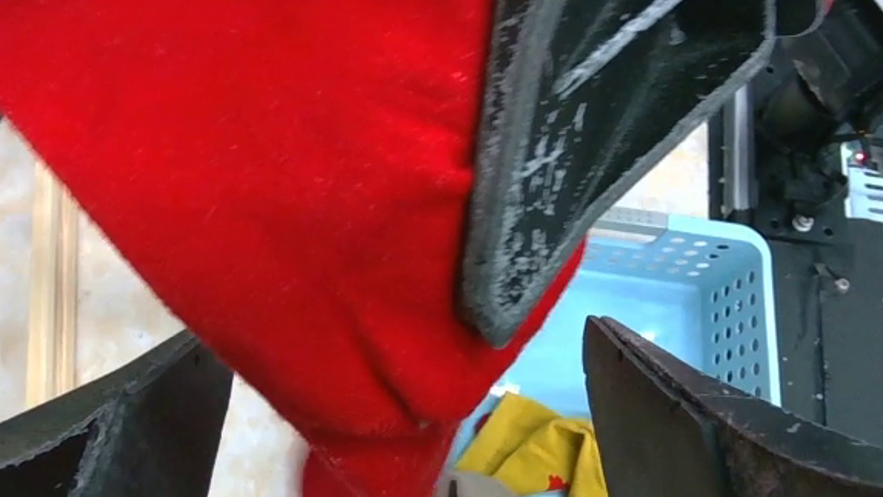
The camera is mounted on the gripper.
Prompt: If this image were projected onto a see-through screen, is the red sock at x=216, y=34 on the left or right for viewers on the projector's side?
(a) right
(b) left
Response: b

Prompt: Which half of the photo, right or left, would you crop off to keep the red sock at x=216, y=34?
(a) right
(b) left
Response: a

